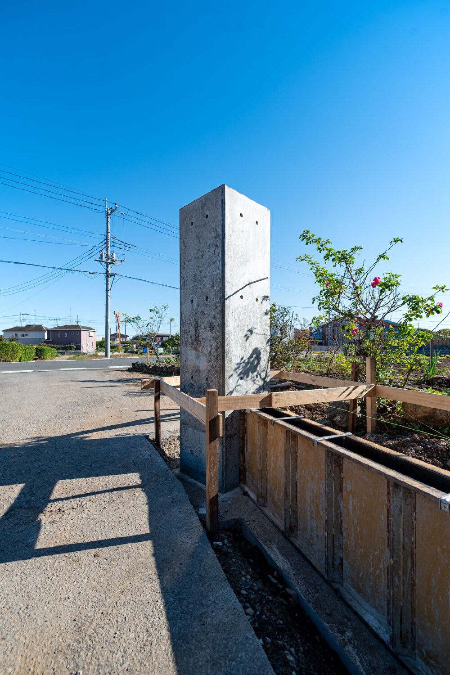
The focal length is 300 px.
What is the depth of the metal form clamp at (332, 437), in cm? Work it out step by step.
Edges: (313, 445), (350, 432)
Physical size ≈ 27.3 cm
Apparent size = √((350 − 313)² + (445 − 432)²) = 39 px
Distance = focal length × physical size ÷ apparent size = 300 × 27.3 ÷ 39 = 210.0 cm
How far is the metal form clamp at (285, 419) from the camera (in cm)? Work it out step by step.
Edges: (271, 422), (303, 415)
Physical size ≈ 28.0 cm
Apparent size = √((303 − 271)² + (422 − 415)²) = 33 px
Distance = focal length × physical size ÷ apparent size = 300 × 28.0 ÷ 33 = 254.5 cm
